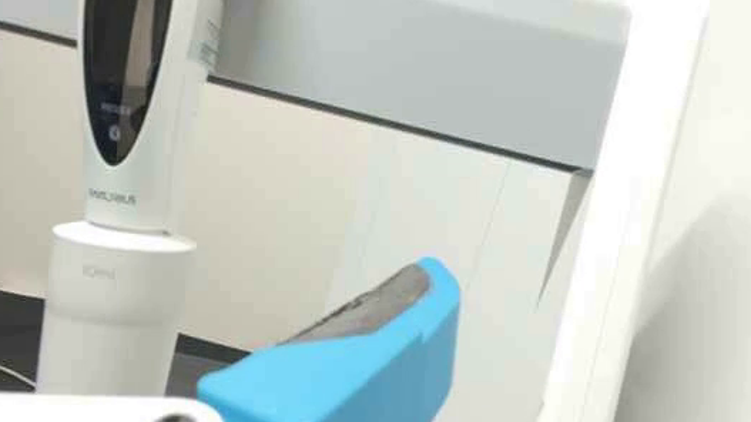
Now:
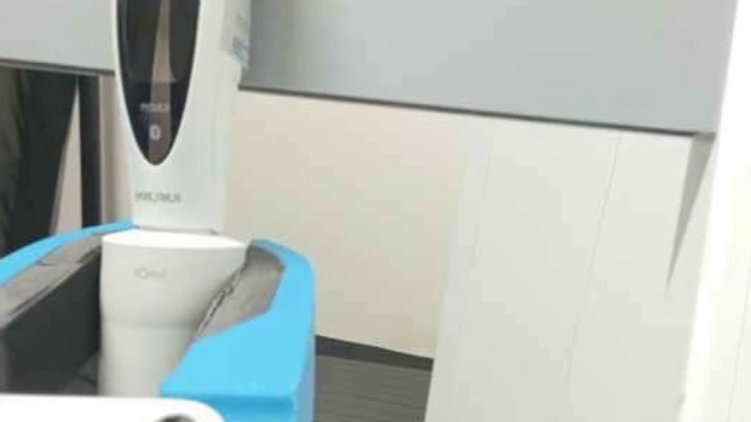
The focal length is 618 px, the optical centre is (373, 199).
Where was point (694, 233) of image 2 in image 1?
[566, 258]
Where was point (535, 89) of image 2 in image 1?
[444, 109]
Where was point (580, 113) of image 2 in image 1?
[482, 138]
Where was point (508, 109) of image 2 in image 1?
[417, 124]
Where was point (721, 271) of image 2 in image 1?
[586, 294]
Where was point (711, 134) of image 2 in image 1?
[590, 171]
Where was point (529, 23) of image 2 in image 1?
[446, 48]
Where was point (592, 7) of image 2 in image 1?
[502, 43]
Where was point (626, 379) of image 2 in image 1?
[489, 392]
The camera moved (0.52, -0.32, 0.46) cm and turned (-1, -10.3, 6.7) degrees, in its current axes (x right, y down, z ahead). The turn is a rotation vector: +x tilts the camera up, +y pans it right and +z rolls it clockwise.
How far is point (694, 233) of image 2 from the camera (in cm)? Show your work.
Same point in image 1: (566, 258)
Lens distortion: small
Without the rotation = (566, 258) rotated by (1, 10.3, -6.7) degrees = (702, 220)
Parallax in y = 220 - 233 = -13 px
Pixels from centre = 220 - 199 = 21 px
Depth = (focal length × move down - pixels from centre × move ahead) / parallax = (618 × (-0.32) - 21 × 0.46) / (-13) = (-197.76 - 9.66) / (-13) = -207.42 / (-13) = 16.0 cm
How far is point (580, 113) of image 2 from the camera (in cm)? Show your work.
Same point in image 1: (482, 138)
Lens distortion: small
Without the rotation = (482, 138) rotated by (1, 10.3, -6.7) degrees = (593, 104)
Parallax in x = 593 - 580 = 13 px
Pixels from centre = 593 - 373 = 220 px
Depth = (focal length × move right - pixels from centre × move ahead) / parallax = (618 × 0.52 - 220 × 0.46) / 13 = (321.36 - 101.2) / 13 = 220.16 / 13 = 16.9 cm
